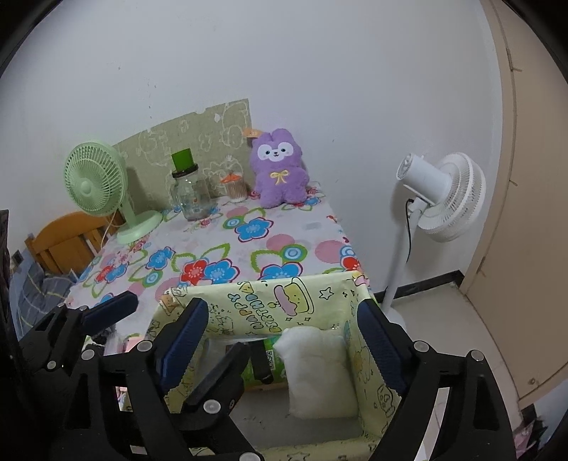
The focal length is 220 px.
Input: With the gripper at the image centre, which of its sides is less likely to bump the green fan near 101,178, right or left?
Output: Right
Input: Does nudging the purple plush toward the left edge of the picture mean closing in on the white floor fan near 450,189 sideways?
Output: No
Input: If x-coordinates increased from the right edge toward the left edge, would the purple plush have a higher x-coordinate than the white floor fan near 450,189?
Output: Yes
